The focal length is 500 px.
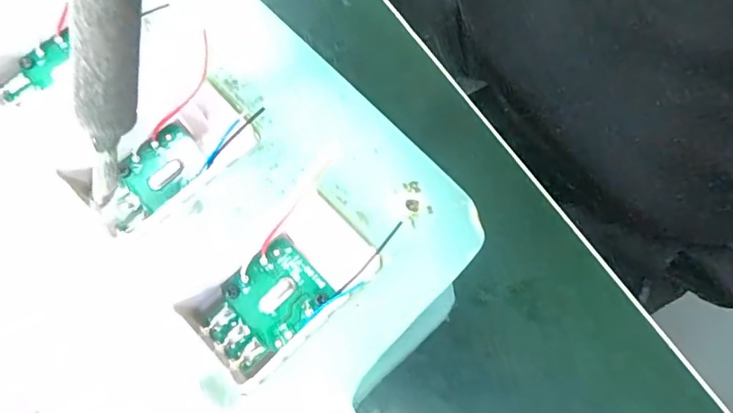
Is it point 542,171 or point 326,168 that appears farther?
point 542,171

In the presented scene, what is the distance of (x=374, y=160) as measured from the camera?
0.092m

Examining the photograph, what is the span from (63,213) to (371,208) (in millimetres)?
54

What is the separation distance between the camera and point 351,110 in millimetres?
95

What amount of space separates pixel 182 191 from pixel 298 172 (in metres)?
0.021

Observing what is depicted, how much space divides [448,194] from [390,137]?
0.050 feet

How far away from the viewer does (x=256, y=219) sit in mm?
87

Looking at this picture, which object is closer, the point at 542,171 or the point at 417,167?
the point at 417,167

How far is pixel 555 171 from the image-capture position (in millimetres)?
257

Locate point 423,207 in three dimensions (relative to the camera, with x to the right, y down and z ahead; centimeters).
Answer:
(1.0, 0.0, 8.9)

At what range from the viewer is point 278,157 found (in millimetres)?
91

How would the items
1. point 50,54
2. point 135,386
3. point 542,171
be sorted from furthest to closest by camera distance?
point 542,171
point 50,54
point 135,386

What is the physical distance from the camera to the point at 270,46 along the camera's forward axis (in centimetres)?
9.8

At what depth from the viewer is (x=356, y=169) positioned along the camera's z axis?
91 mm

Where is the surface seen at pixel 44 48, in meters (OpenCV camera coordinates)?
(-0.067, -0.033, 0.104)

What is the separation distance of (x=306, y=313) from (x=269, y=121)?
36mm

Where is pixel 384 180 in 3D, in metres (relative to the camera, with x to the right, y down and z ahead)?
(0.003, -0.005, 0.091)

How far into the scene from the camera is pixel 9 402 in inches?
3.20

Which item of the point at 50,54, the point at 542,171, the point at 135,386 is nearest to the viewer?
the point at 135,386

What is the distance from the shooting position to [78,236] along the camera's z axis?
3.44 inches
